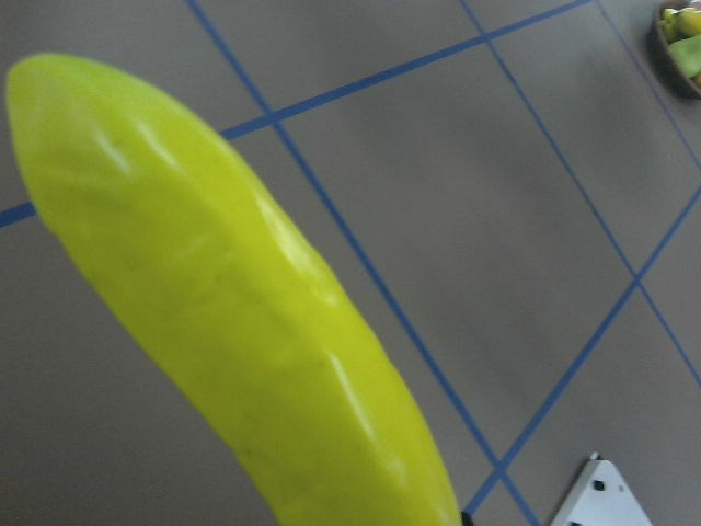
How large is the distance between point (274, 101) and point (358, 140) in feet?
0.32

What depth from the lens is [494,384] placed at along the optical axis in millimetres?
538

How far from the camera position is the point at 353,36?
1.934 feet

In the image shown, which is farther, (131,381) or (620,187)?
(620,187)

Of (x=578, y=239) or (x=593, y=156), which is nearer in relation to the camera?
(x=578, y=239)

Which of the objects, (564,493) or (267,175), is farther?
(564,493)

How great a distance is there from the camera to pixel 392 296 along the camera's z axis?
1.653 feet

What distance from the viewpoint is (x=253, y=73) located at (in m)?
0.50

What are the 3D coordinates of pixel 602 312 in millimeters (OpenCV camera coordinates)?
(338, 64, 680)

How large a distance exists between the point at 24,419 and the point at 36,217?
0.449 ft

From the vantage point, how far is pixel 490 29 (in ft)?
2.44

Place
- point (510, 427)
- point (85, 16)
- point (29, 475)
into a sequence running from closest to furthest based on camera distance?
point (29, 475), point (85, 16), point (510, 427)

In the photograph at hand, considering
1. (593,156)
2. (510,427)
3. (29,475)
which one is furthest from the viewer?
(593,156)

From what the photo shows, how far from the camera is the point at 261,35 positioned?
0.52 meters

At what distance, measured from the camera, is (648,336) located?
0.72 metres

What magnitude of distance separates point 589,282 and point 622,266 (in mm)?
95

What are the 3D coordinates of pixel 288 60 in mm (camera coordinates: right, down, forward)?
(-64, -211, 525)

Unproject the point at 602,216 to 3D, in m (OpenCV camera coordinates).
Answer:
(0.374, -0.072, 0.752)

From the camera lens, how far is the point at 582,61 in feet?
2.86

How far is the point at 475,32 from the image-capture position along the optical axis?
0.72 m

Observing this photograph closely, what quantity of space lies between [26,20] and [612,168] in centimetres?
79.3

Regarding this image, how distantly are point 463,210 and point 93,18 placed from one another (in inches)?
16.35

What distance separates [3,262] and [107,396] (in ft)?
0.37
